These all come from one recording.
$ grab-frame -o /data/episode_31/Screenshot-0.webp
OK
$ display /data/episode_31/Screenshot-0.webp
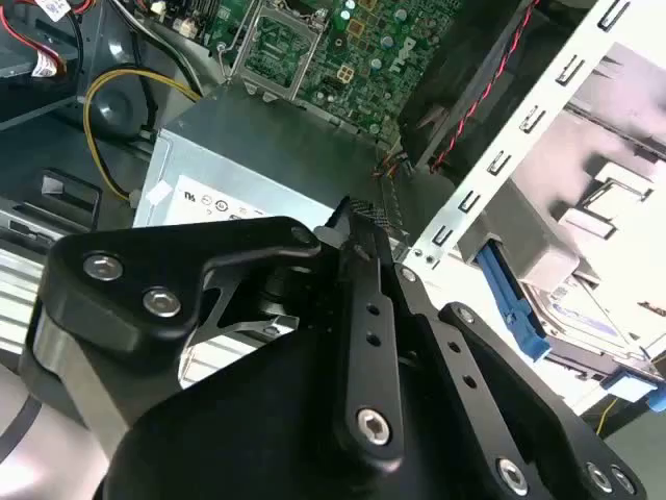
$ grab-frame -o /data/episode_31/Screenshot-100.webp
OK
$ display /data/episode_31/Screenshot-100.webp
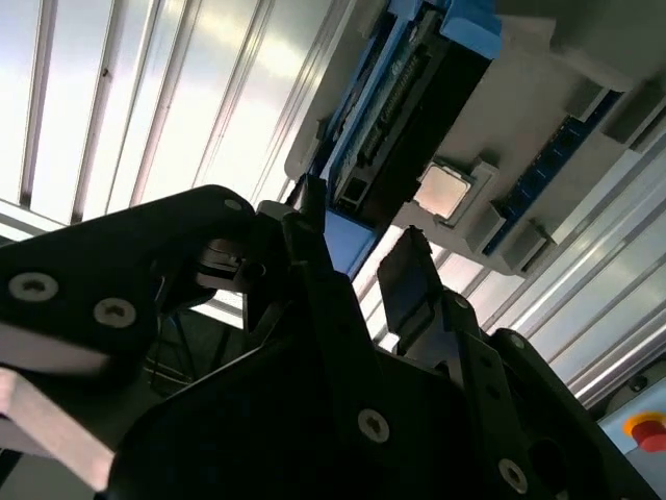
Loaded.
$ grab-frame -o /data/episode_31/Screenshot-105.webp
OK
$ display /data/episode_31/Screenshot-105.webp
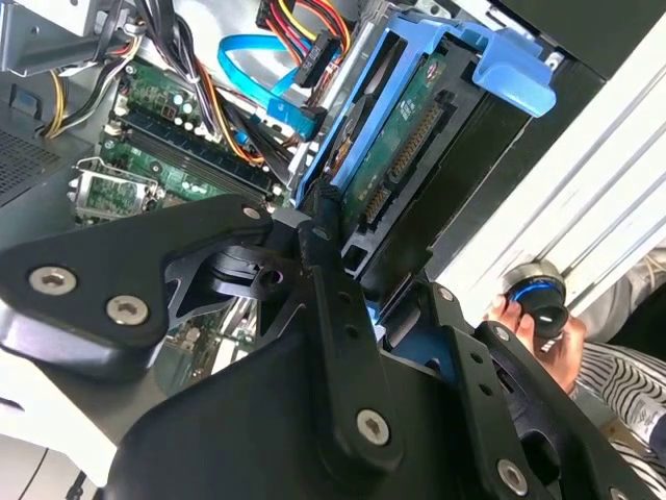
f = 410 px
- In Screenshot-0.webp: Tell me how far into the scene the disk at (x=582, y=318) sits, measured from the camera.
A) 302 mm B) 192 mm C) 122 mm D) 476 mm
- A) 302 mm
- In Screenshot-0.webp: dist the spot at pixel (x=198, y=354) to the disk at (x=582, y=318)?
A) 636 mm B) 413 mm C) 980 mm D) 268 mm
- B) 413 mm
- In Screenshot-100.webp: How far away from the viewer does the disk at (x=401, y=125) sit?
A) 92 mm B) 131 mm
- B) 131 mm
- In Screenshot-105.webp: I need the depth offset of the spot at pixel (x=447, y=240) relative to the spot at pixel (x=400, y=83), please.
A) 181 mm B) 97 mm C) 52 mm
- B) 97 mm
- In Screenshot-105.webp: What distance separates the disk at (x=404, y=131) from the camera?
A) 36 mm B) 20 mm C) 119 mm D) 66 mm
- C) 119 mm
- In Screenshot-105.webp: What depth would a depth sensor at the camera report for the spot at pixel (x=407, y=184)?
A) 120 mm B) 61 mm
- A) 120 mm
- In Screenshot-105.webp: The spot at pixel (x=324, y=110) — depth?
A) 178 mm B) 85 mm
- A) 178 mm
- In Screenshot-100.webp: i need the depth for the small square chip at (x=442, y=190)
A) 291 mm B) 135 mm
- A) 291 mm
